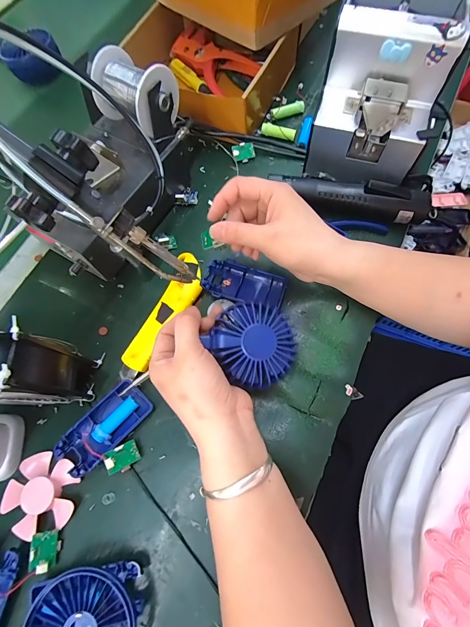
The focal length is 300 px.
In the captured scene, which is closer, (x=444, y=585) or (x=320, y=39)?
(x=444, y=585)

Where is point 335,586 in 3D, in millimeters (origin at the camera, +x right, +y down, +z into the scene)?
(80, 218, 236)

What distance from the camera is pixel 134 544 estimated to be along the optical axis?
0.284 meters

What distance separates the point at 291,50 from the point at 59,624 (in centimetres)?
71.7

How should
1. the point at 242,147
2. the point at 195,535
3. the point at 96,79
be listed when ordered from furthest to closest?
the point at 242,147
the point at 96,79
the point at 195,535

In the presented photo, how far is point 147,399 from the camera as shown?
0.316m

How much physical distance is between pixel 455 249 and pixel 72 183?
30.37 inches

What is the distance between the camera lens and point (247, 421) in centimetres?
25.1

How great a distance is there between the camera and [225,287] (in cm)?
36.0

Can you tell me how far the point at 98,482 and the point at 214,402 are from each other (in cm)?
16.6

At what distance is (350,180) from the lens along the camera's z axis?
1.277 ft

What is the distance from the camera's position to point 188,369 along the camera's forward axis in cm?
24.3

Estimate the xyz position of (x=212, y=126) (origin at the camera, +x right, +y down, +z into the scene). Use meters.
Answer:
(-0.030, -0.256, 0.418)

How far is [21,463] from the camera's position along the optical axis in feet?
0.993

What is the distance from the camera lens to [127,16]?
651mm

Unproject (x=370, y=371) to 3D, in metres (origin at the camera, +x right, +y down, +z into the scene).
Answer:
(0.229, 0.097, 0.498)

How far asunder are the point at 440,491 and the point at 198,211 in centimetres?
38.4

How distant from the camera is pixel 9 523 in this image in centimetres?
29.6

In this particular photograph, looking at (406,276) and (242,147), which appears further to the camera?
(242,147)

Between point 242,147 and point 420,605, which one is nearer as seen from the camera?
point 420,605

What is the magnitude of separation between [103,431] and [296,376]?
0.666ft

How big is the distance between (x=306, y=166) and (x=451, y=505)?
38.1 cm

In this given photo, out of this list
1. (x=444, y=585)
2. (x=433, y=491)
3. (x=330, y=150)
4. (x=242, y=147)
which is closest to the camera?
(x=444, y=585)
